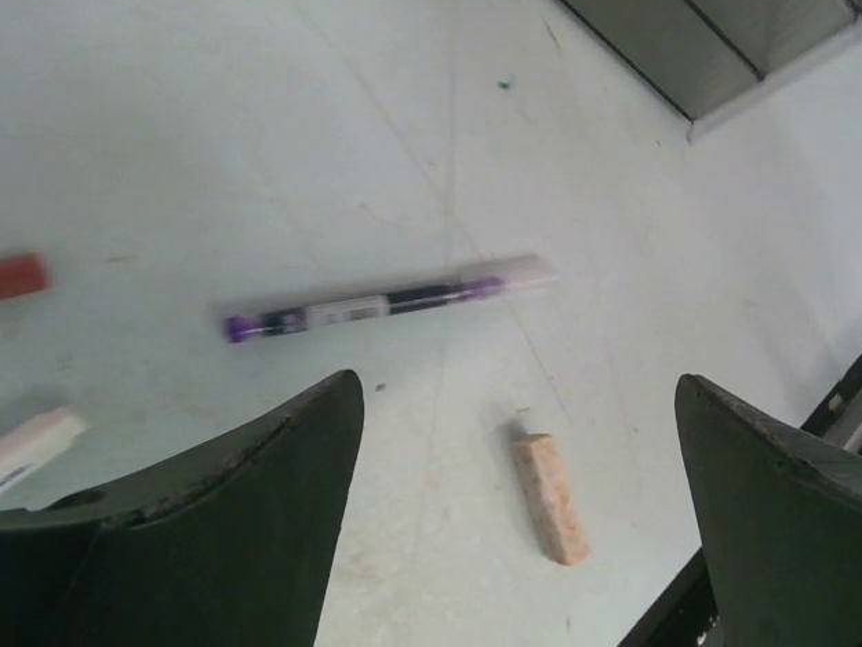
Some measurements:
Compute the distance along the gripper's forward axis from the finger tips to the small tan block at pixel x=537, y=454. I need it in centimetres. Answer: It's 3.1 cm.
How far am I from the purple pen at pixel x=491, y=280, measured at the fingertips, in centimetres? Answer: Something like 12.0 cm.
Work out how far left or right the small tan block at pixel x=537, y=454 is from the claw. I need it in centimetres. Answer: 0.8 cm right.
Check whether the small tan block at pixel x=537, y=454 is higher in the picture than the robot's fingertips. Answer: No.
